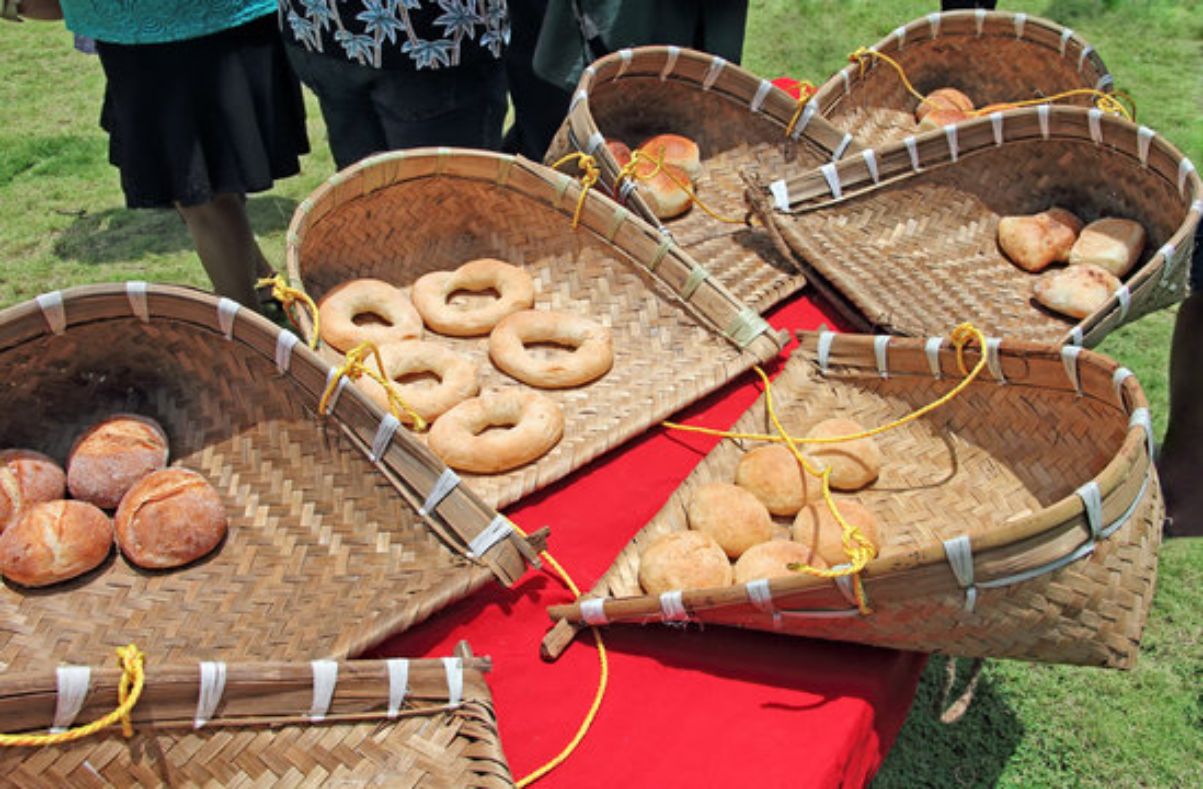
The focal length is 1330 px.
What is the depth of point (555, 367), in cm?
129.9
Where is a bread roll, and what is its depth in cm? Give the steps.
Location: (169, 520)
Endpoints: (117, 540), (220, 500)
Apparent span = sqrt((220 - 117)^2 + (540 - 500)^2) = 110 px
Physical span: about 9.1 cm
Distance = focal length * physical span / apparent span = 1330 * 9.1 / 110 = 110.0 cm
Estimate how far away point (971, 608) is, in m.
0.97
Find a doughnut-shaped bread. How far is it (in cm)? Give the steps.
Location: (496, 430)
Endpoints: (430, 446), (562, 417)
Apparent span = sqrt((562 - 430)^2 + (446 - 417)^2) = 135 px
Physical span: about 12.3 cm
Distance = focal length * physical span / apparent span = 1330 * 12.3 / 135 = 121.2 cm
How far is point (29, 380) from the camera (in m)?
1.18
